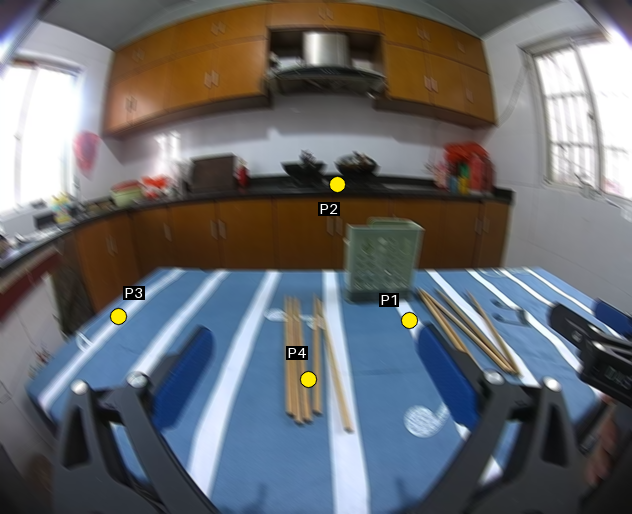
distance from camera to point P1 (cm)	37
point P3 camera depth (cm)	34
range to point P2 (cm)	162
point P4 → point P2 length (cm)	150
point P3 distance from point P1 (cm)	53
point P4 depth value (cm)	26
